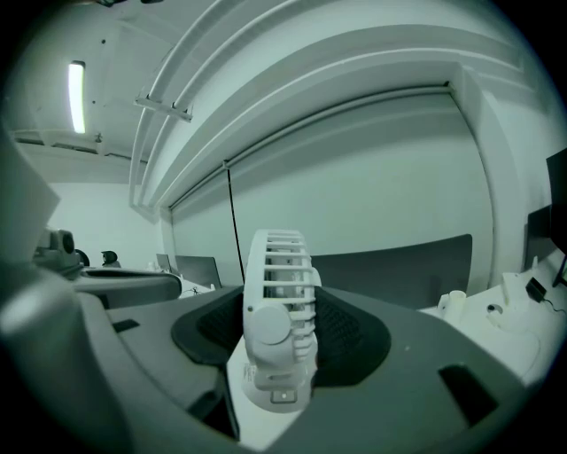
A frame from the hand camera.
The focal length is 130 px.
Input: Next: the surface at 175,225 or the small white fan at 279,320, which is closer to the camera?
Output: The small white fan at 279,320 is closest.
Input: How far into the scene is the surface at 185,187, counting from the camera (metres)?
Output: Depth: 1.44 meters.
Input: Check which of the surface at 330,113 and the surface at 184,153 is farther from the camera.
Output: Farther: the surface at 184,153
